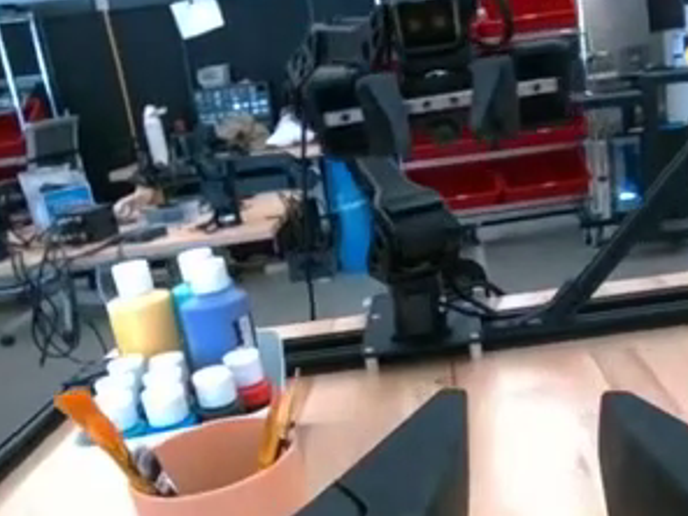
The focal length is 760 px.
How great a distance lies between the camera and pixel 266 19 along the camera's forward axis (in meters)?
4.658

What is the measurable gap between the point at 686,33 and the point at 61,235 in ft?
10.752

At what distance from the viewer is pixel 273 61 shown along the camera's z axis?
4.692 m

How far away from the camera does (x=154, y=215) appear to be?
237.0 cm

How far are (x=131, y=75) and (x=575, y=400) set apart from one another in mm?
4498

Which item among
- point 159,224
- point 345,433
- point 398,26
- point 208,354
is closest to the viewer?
point 398,26

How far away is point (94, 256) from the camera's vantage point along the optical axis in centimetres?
214.4

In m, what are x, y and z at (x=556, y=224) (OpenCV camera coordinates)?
(1.385, -0.221, 4.771)

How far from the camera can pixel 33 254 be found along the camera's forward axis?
2205 mm

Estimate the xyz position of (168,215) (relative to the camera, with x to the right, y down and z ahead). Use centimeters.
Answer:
(-50.6, -12.3, 234.9)

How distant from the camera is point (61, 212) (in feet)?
7.837

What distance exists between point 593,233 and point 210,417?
4.154 metres

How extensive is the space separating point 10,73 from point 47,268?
2.647m

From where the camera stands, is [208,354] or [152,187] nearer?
[208,354]

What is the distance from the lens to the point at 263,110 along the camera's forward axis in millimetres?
4586

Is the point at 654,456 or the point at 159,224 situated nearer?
the point at 654,456

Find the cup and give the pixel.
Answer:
(215, 491)

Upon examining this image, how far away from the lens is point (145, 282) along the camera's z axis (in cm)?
62.9
